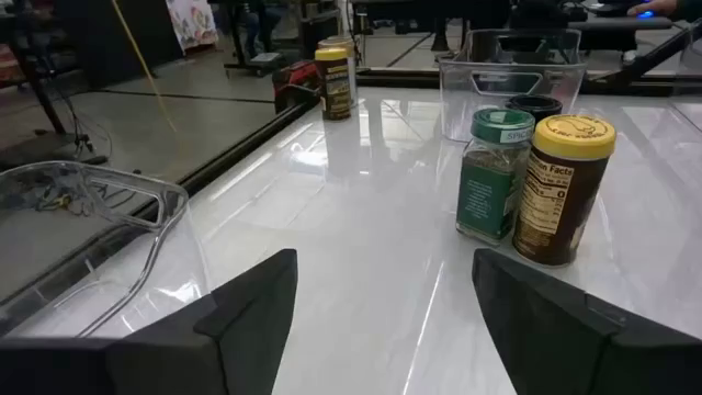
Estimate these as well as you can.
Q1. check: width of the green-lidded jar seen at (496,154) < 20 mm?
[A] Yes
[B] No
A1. [B] No

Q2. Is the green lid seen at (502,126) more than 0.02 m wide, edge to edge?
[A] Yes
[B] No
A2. [A] Yes

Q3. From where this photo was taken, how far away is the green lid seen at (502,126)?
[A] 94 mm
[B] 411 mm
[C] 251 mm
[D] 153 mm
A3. [C] 251 mm

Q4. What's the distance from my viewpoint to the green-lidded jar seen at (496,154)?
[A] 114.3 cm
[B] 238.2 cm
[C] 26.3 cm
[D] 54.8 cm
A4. [C] 26.3 cm

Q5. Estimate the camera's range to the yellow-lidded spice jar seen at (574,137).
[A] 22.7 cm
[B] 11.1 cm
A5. [A] 22.7 cm

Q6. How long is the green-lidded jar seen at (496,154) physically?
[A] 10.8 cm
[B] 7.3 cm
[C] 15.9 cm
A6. [A] 10.8 cm

